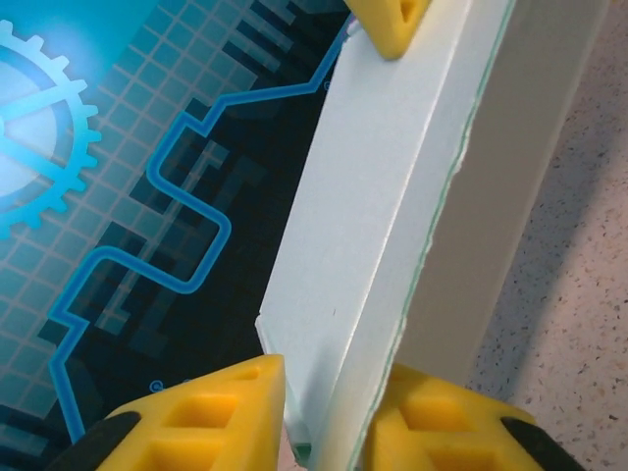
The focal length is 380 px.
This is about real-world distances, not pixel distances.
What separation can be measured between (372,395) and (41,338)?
0.574 m

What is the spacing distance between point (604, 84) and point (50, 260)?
628 mm

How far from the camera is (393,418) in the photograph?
0.209 ft

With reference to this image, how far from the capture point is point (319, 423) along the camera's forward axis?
0.085m

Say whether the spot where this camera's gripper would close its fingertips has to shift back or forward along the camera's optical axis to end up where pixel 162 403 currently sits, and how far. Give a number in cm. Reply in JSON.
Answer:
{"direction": "back", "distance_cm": 2.6}

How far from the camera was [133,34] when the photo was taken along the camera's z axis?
21.41 inches

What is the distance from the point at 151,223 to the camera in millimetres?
545

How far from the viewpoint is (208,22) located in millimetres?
580

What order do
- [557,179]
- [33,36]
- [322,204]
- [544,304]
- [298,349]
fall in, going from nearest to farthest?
[298,349]
[322,204]
[544,304]
[557,179]
[33,36]

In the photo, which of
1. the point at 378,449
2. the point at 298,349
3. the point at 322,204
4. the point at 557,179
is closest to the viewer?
the point at 378,449

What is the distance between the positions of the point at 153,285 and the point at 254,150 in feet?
0.822

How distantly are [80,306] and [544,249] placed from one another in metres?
0.542

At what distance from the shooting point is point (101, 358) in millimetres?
517

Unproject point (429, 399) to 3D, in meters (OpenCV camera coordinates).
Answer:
(0.021, 0.030, 0.070)

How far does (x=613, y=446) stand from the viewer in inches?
6.75

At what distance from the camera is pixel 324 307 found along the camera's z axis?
0.346 feet

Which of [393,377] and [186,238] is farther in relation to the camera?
[186,238]

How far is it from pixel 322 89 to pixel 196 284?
37.5 cm

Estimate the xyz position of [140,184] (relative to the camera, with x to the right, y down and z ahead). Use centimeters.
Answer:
(-24.6, -7.1, 54.1)

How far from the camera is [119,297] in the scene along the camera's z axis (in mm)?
527

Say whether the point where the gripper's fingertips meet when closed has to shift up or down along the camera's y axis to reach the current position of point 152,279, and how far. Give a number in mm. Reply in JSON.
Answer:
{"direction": "down", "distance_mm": 29}

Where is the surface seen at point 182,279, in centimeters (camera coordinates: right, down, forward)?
(-19.2, 6.4, 55.5)

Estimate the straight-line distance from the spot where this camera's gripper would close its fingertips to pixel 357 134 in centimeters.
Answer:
7.7

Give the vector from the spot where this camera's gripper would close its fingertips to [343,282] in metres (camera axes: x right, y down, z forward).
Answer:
(0.006, -0.022, 0.006)

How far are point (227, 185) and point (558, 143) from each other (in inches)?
16.99

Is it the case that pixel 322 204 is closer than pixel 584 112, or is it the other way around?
pixel 322 204

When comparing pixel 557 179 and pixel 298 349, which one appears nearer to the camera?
pixel 298 349
